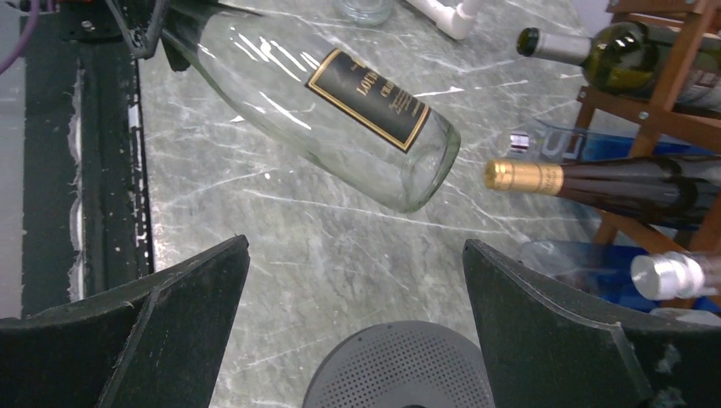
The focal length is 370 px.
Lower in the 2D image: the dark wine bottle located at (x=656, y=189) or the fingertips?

the fingertips

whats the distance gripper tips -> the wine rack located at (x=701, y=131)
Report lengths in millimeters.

343

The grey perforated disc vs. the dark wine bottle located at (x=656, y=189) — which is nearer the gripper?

grey perforated disc

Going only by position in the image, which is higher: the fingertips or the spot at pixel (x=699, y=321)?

the fingertips

